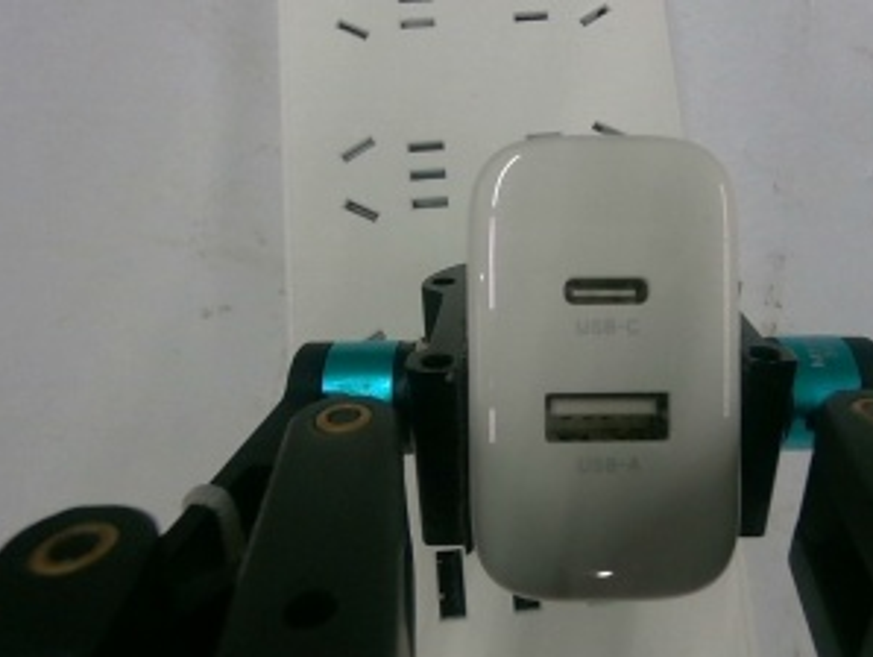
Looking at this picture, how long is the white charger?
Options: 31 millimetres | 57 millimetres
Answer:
57 millimetres
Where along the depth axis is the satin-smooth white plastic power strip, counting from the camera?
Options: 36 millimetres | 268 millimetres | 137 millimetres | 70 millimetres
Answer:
137 millimetres
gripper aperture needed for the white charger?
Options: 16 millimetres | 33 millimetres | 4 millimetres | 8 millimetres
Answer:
33 millimetres
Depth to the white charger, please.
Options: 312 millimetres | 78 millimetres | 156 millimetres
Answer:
78 millimetres
